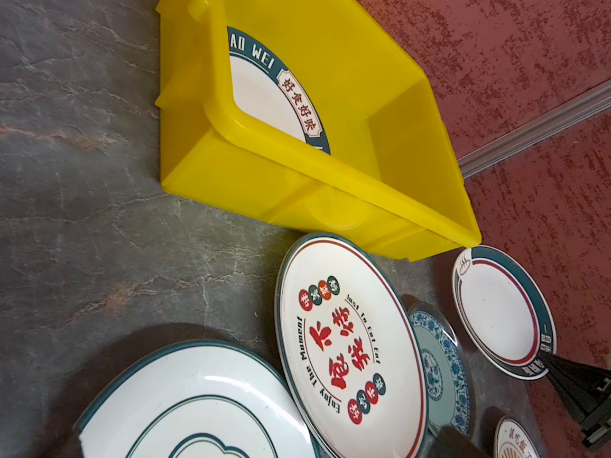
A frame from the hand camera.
**Question:** Find the distance between the spot at pixel (264, 82) and the camera. Give it in meters.
**Answer:** 0.380 metres

**Question:** what depth is the spot at pixel (424, 221) at
Give it in meters.
**Answer:** 0.349 metres

**Question:** Along the viewing direction, how far away is the spot at pixel (246, 164), in meters?
**Answer:** 0.233 metres

